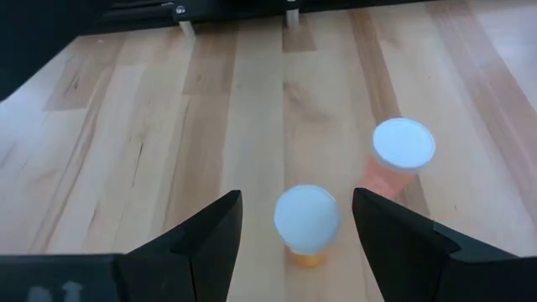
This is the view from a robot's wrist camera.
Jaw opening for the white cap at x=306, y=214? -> 2.5 cm.
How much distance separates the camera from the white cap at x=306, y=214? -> 10.7 cm.
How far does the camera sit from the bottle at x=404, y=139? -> 11.9 cm.
